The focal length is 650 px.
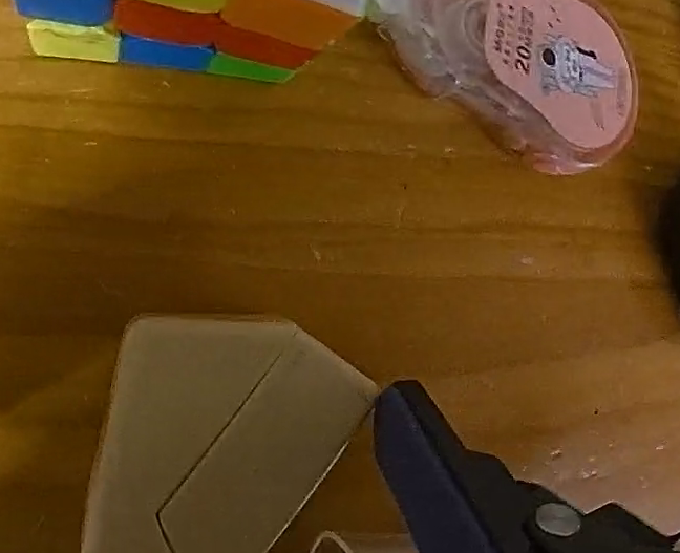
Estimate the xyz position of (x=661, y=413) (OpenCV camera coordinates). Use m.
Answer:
(0.108, 0.045, 0.191)

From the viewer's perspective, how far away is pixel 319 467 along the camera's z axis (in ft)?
0.386

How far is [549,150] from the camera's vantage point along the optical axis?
14.6cm

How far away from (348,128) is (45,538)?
11.2cm

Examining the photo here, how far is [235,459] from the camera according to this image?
0.111 metres

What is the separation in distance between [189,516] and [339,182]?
7.6cm

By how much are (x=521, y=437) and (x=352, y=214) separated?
0.077 metres

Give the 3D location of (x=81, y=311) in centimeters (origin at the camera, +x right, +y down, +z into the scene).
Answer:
(-5.1, 0.7, 12.2)

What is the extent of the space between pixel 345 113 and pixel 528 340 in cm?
7.5

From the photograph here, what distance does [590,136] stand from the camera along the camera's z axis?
148 mm

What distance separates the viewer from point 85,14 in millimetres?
94

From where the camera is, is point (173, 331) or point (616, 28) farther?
point (616, 28)

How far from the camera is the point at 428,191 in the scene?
5.92 inches

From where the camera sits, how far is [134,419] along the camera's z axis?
106 millimetres

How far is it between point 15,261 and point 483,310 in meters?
0.109

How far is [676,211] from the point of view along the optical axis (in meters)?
0.174

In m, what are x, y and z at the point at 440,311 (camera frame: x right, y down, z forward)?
(0.024, 0.008, 0.153)

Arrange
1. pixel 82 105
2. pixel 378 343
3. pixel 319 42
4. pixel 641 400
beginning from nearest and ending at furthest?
pixel 319 42
pixel 82 105
pixel 378 343
pixel 641 400

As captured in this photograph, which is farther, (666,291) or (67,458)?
(666,291)

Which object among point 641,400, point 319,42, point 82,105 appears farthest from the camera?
point 641,400

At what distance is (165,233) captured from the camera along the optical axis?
12.7cm

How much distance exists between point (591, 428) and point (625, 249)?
0.169 feet

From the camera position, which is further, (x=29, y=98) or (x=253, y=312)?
(x=253, y=312)
